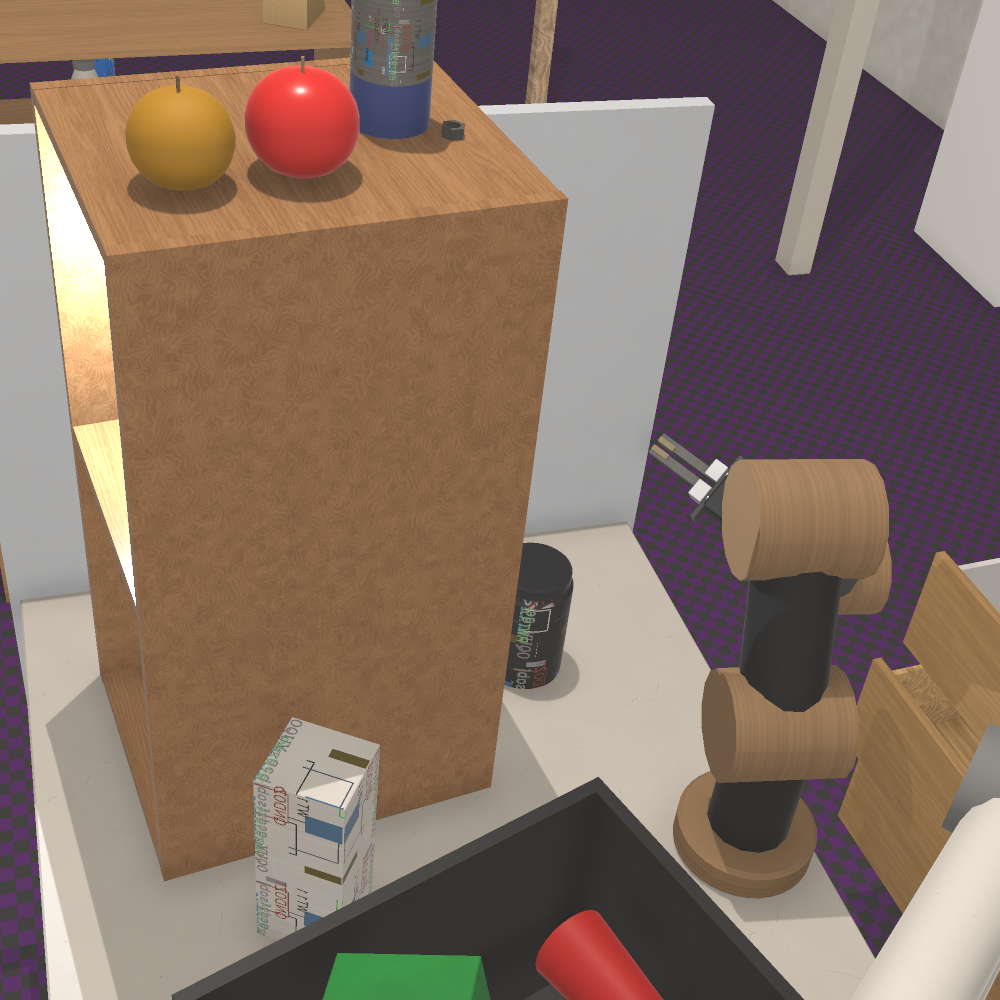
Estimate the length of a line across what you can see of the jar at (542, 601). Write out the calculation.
Physical span ≈ 15.1 cm
Edge pixels: (532, 688), (550, 546)
Apparent span = √((550 − 532)² + (688 − 546)²) = 143 px
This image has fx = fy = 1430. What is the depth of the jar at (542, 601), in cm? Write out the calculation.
Depth = focal length × physical span / apparent span = 1430 × 15.1 / 143 = 151.0 cm
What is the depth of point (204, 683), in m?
1.132
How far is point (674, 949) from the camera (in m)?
1.139
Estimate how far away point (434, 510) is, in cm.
112.0
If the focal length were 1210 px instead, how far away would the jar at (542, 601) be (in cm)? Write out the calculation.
Depth = focal length × physical span / apparent span = 1210 × 15.1 / 143 = 127.8 cm
